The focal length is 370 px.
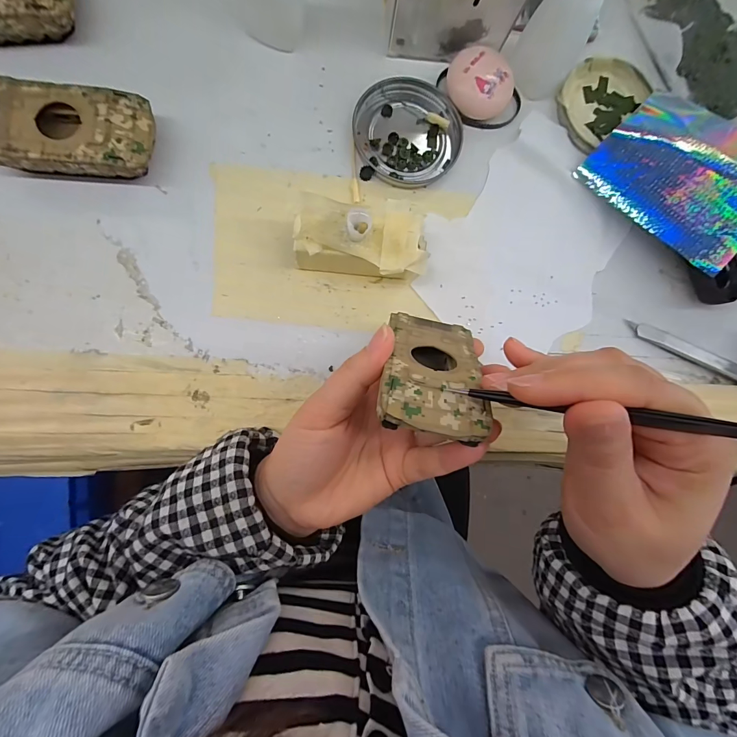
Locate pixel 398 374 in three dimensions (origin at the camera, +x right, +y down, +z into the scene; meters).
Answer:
(0.014, 0.003, 0.169)

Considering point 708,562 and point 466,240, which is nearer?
point 708,562

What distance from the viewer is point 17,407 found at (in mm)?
220

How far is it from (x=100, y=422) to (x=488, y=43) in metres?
0.378

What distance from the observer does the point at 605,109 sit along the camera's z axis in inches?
11.62

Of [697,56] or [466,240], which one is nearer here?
[466,240]

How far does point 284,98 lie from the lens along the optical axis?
0.267 metres

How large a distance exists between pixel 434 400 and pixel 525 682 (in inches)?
5.73

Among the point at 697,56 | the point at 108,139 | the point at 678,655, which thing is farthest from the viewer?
the point at 697,56

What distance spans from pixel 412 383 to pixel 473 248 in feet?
0.504

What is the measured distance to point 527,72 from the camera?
0.924ft

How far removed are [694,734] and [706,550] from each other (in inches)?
4.46

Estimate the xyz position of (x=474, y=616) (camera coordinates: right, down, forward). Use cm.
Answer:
(6.1, 14.2, 21.0)

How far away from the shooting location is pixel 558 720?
0.537ft

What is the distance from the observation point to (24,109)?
22.0 cm

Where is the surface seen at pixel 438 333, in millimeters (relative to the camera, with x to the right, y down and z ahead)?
(41, -20, 212)

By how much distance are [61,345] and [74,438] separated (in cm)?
6.0

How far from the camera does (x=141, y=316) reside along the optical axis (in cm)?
24.1

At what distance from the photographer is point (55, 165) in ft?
0.737

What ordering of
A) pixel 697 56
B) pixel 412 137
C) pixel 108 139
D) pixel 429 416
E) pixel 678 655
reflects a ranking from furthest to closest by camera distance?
pixel 697 56 > pixel 412 137 > pixel 108 139 > pixel 678 655 > pixel 429 416

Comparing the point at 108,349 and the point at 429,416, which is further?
the point at 108,349

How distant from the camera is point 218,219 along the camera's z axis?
0.824ft

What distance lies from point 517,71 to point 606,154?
94 mm
